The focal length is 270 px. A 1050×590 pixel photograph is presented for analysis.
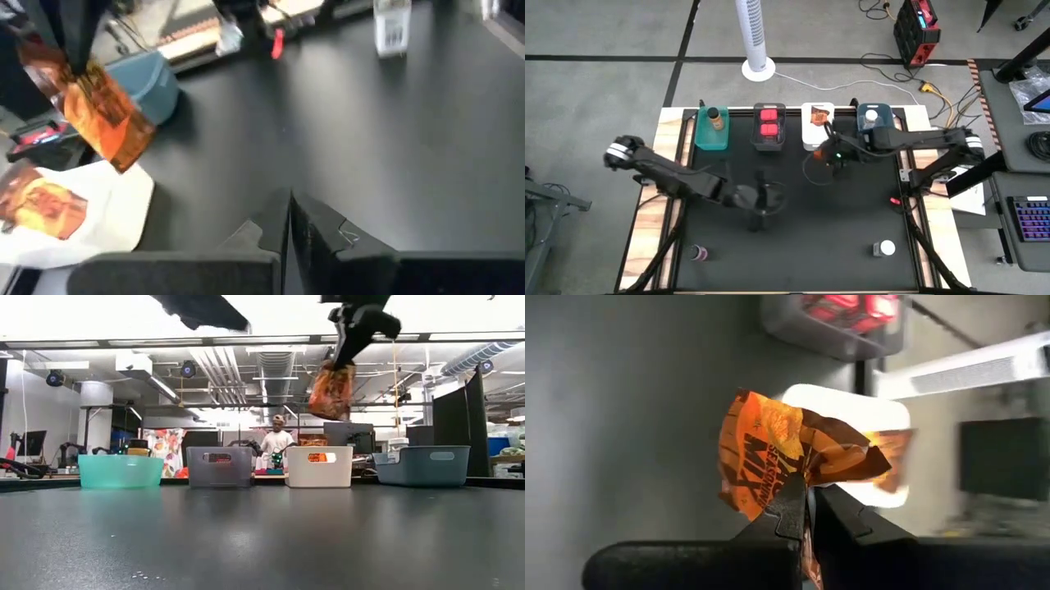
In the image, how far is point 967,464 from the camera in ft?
7.496

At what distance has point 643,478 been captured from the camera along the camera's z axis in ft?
0.874

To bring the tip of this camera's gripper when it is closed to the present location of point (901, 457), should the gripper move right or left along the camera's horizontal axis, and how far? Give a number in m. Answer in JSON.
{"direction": "right", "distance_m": 0.119}

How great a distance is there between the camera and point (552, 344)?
228 mm

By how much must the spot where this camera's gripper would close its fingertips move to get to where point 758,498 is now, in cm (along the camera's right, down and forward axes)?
(-2.5, 1.1, 3.2)

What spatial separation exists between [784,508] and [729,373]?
27.0 centimetres

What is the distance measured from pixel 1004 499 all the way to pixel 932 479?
2.326 feet

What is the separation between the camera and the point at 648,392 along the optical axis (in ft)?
0.884

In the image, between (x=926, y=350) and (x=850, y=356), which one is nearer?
(x=850, y=356)

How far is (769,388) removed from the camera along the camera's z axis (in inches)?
13.61

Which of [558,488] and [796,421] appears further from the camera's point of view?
[558,488]

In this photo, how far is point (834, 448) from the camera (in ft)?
0.330

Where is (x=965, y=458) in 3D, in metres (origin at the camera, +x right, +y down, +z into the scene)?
(1.549, 0.144, 2.290)

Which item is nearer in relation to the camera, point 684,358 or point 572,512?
point 572,512

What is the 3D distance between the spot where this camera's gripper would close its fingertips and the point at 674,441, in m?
0.217

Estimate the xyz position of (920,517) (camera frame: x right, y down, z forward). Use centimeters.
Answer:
(101.9, 57.3, 201.6)

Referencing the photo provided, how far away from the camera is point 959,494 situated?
2.353 m

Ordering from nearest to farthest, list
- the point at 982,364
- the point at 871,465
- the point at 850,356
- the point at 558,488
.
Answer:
the point at 871,465 → the point at 558,488 → the point at 850,356 → the point at 982,364

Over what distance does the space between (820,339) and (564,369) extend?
0.876 feet

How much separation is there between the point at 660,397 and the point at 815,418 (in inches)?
8.54

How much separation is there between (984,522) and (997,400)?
4.054 ft

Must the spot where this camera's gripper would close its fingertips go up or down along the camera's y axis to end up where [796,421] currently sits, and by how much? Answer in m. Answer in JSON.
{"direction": "up", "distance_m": 0.028}

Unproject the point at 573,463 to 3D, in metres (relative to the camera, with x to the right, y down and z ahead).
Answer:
(-0.189, 0.019, 0.236)

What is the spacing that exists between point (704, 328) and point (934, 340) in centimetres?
230.7

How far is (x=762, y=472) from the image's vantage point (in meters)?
0.137

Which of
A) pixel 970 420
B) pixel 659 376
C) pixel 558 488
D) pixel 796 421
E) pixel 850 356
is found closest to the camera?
pixel 796 421

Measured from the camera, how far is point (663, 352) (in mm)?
277
